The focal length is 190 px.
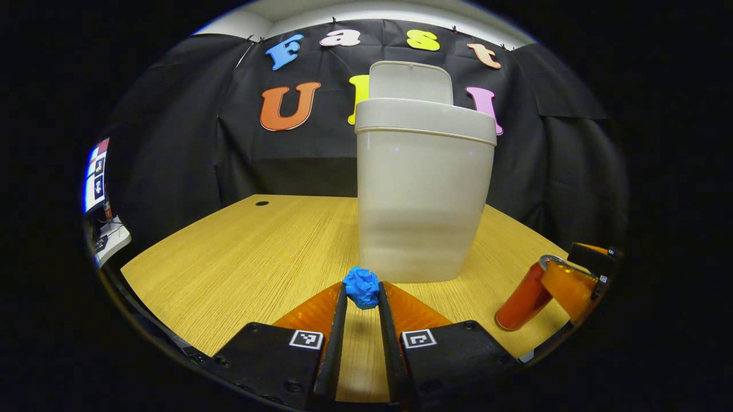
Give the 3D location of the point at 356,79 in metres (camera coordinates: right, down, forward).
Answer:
(-0.036, -0.641, 0.607)

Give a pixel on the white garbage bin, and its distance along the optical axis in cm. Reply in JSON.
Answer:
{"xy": [424, 189], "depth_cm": 20.1}

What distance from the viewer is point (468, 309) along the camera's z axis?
0.19 meters

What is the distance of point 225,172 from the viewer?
2.265ft

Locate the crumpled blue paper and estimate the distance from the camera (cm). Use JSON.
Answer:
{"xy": [362, 287], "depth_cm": 12.9}

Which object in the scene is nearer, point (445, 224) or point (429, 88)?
point (445, 224)

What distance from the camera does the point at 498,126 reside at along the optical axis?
596 millimetres

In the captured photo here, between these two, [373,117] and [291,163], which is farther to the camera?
[291,163]

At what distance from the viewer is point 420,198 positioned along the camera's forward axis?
20.6 cm

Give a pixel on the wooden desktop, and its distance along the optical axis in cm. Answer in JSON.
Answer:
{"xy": [245, 251], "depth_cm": 30.8}

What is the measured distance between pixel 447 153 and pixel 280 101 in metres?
0.83

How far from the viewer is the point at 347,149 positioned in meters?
0.70

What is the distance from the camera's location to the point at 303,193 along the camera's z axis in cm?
74.9

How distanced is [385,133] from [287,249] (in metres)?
0.30

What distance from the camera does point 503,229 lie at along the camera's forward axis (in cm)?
43.9

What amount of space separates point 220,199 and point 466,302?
3.371 feet

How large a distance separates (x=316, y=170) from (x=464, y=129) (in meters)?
0.63

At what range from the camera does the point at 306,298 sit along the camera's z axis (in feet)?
0.72

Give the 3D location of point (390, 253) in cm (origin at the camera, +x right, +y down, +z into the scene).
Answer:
(3.6, 6.9, 24.0)
